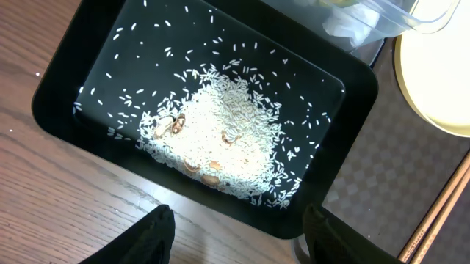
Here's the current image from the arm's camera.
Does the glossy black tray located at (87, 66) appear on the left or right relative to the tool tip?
left
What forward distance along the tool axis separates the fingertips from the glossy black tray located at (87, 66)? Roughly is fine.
0.16 m
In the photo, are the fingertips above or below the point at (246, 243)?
above
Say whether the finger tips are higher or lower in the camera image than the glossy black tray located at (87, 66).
lower
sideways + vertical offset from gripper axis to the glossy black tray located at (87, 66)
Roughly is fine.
0.14 m left, 0.03 m up
